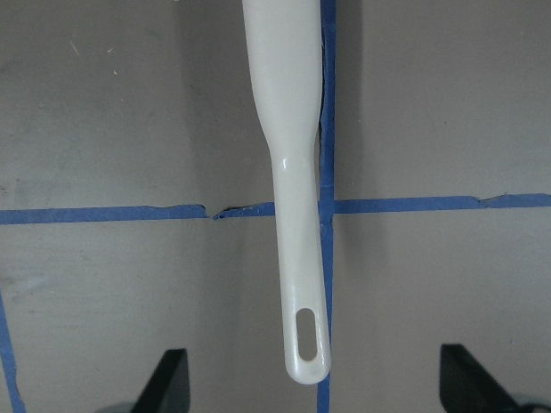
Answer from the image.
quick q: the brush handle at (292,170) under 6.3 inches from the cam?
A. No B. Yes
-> A.
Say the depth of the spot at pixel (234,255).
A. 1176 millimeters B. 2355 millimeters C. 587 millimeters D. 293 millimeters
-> D.
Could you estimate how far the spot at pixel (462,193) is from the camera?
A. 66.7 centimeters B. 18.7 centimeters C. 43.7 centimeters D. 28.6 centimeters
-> D.
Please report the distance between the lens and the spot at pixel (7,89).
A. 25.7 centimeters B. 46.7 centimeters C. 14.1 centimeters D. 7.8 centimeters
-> A.
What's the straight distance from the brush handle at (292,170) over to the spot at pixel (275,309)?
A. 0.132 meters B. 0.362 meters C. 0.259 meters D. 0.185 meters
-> A.
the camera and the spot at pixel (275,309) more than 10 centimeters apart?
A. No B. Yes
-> B.
